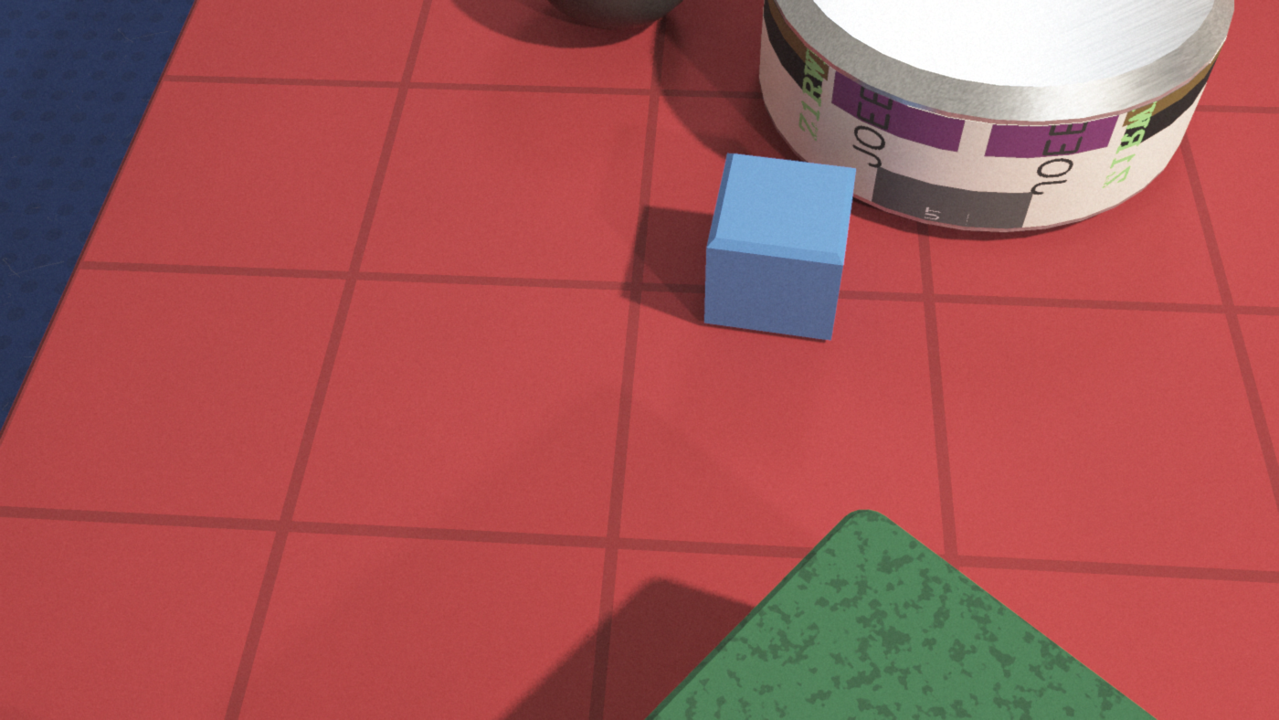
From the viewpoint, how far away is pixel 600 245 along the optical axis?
234mm

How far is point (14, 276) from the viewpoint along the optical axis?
114.2cm

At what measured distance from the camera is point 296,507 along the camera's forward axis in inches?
7.95

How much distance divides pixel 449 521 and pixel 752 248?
0.066 m

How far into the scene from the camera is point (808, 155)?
0.238 meters

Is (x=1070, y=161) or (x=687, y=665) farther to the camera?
(x=1070, y=161)

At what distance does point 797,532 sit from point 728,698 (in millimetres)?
58

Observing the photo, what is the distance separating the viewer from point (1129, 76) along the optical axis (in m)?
0.208

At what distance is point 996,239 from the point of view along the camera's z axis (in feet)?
0.764

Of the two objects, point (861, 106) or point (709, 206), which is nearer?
point (861, 106)

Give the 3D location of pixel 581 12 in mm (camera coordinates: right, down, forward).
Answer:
(-12, -71, 255)

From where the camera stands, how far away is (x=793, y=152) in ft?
0.814

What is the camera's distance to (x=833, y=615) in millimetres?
148

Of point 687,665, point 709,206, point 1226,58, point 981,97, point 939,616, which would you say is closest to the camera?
point 939,616

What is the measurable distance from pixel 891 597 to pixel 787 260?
7.1 centimetres

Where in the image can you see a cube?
[777, 246]

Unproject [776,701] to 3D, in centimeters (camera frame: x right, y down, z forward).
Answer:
(1.6, 3.9, 14.1)

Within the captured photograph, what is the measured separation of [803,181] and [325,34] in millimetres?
122
